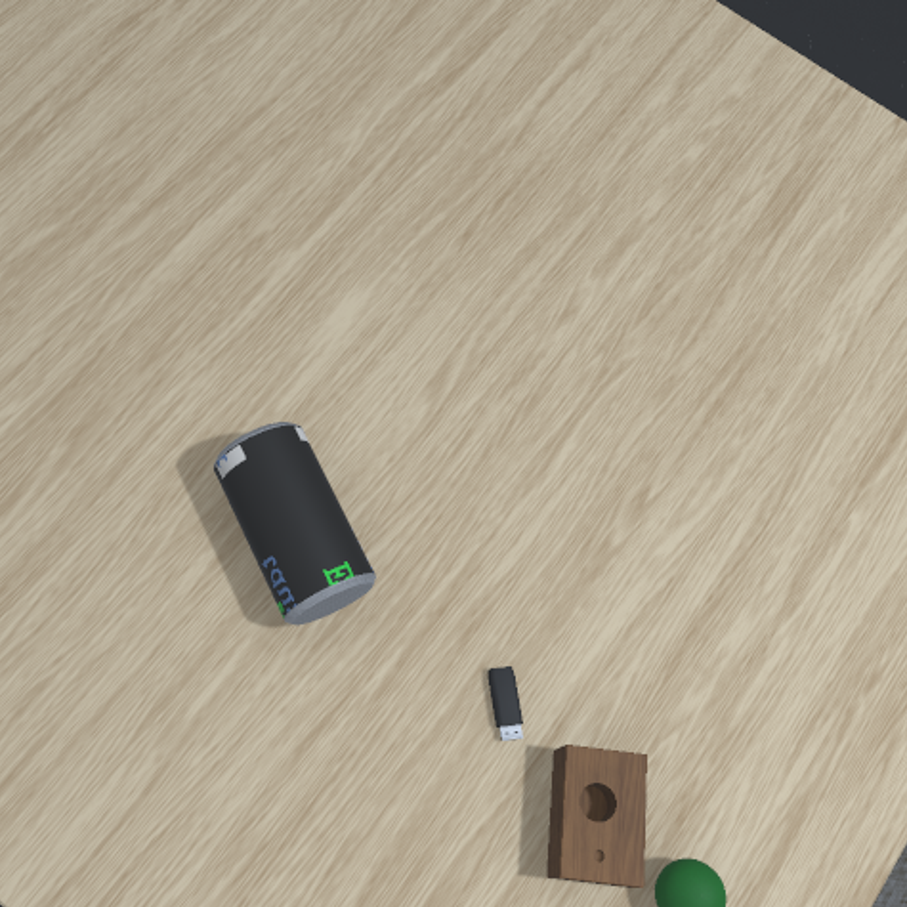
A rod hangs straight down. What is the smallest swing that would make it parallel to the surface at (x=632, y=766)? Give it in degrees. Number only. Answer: 90
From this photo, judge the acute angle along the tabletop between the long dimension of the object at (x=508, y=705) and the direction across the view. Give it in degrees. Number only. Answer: 81
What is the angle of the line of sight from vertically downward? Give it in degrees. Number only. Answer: 22
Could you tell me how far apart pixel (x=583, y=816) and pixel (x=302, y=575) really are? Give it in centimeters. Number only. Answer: 22.8
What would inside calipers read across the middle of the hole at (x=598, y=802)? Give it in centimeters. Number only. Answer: 2.3
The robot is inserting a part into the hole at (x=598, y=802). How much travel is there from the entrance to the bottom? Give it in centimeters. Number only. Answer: 2.2
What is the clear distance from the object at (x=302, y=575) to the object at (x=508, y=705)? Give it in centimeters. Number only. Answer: 9.6
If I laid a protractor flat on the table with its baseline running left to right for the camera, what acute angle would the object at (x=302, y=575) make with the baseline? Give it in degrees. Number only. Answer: 62
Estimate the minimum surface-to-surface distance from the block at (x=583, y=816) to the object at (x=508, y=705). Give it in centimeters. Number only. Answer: 2.3
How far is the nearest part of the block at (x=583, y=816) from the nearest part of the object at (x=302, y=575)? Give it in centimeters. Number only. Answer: 15.8
